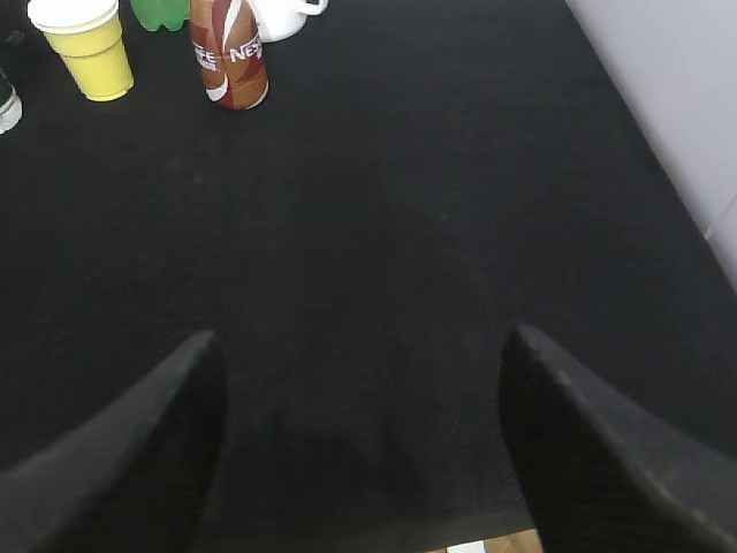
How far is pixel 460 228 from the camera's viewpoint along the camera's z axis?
422 mm

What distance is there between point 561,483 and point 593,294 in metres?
0.32

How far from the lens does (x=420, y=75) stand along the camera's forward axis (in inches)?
20.50

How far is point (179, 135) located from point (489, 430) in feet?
1.14

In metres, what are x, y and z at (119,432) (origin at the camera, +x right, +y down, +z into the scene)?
(-0.035, 0.025, 0.080)

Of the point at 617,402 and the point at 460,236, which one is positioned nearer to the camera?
the point at 617,402

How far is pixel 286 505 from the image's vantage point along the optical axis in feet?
1.04

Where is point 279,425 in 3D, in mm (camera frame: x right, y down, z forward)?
(-56, 103, 343)

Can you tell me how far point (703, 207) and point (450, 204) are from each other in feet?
0.63

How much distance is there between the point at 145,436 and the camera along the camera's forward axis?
8.0cm

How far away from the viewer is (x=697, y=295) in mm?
384

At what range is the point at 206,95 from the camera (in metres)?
0.51

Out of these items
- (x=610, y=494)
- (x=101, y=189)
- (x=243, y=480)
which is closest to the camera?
(x=610, y=494)

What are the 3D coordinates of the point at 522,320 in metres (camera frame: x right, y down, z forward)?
(0.101, 0.044, 0.377)

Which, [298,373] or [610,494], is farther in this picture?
[298,373]

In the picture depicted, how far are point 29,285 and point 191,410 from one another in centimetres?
37.5

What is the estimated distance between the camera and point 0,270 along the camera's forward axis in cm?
41.3

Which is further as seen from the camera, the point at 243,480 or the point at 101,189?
the point at 101,189

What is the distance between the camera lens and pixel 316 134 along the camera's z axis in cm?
48.3

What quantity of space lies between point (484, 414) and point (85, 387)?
0.25 metres

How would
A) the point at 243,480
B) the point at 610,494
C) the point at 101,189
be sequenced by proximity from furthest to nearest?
the point at 101,189 → the point at 243,480 → the point at 610,494

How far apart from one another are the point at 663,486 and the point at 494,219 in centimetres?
36.6

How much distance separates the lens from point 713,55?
1.392 ft
